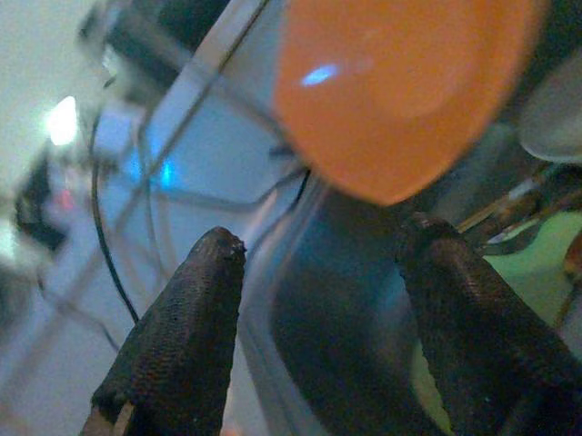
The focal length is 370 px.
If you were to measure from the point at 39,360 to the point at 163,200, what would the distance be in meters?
0.26

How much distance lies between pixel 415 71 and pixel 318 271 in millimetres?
273

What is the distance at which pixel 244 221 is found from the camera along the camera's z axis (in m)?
0.56

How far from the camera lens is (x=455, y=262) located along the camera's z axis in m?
0.08

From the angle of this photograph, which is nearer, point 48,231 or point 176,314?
point 176,314

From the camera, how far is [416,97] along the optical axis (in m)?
0.28

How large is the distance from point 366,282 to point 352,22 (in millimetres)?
314

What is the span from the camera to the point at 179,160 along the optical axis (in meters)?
0.52

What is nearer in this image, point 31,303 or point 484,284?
point 484,284

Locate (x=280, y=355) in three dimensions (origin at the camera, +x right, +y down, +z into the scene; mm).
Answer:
(-13, 129, 347)

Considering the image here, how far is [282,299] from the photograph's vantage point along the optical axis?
447 mm

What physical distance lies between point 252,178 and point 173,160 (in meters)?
0.12

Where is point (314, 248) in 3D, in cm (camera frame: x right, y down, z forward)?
(2.6, 3.9, 48.1)

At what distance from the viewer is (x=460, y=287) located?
70 millimetres

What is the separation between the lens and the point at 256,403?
317mm

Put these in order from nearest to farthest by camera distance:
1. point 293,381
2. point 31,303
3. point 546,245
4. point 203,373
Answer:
point 203,373 → point 293,381 → point 546,245 → point 31,303

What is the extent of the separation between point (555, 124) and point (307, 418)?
380 mm

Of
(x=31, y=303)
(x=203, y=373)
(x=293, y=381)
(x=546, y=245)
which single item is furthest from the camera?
(x=31, y=303)

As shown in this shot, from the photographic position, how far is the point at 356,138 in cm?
31.1

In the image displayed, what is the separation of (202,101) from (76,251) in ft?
0.86

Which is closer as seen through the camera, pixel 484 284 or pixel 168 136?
pixel 484 284

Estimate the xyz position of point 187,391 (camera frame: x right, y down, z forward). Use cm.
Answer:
(-1.8, 2.9, 6.1)

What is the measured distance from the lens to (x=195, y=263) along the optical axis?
8.0 centimetres
